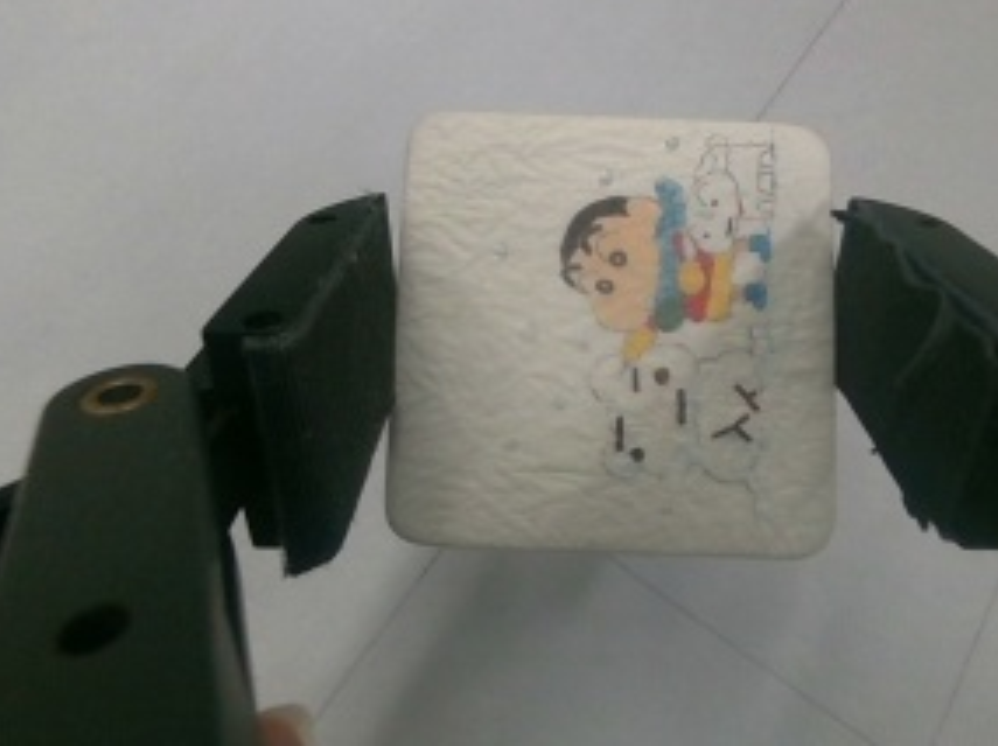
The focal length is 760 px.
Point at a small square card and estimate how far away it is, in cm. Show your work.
Position in the image: (611, 415)
Edges: (402, 327), (832, 342)
Size in the image = sqrt((832 - 402)^2 + (342 - 327)^2) = 430 px
Real size ≈ 5.4 cm
Depth = focal length * real size / size in the image = 760 * 5.4 / 430 = 9.5 cm
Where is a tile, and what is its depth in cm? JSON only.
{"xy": [530, 653], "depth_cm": 13.7}
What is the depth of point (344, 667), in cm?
13.6
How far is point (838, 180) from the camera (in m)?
0.180
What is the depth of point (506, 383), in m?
0.093
